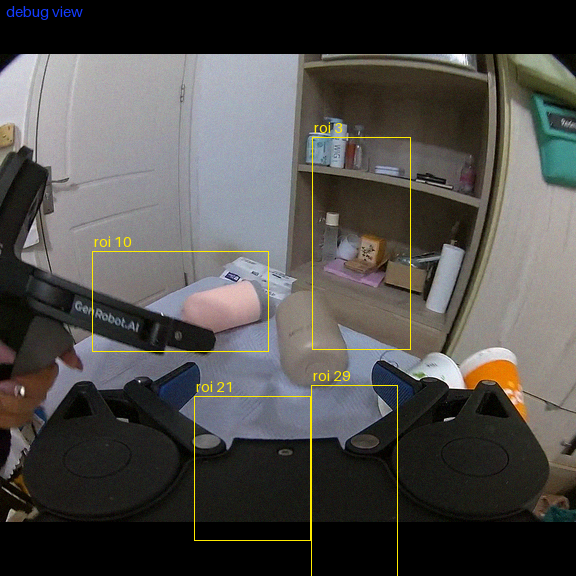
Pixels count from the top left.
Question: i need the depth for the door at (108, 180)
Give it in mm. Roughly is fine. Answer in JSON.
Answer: {"answer_mm": 889}

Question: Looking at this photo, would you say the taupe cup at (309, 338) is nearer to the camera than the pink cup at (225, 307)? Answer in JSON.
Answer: {"answer": true}

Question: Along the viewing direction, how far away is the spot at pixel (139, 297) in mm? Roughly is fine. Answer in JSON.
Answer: {"answer_mm": 1259}

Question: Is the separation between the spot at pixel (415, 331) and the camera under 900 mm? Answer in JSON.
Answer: {"answer": true}

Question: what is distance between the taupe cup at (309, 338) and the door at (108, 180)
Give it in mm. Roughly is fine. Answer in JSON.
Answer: {"answer_mm": 1162}

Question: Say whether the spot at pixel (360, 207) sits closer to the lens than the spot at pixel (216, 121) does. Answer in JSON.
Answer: {"answer": true}

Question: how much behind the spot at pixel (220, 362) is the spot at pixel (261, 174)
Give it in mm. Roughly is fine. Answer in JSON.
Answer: {"answer_mm": 750}

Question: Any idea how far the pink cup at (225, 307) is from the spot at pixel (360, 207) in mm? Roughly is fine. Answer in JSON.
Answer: {"answer_mm": 663}

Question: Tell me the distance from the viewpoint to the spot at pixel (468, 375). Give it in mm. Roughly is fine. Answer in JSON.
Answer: {"answer_mm": 243}

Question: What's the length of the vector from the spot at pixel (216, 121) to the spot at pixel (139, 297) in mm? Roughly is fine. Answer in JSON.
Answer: {"answer_mm": 986}

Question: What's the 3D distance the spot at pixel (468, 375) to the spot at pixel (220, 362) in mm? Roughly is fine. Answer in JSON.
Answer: {"answer_mm": 295}

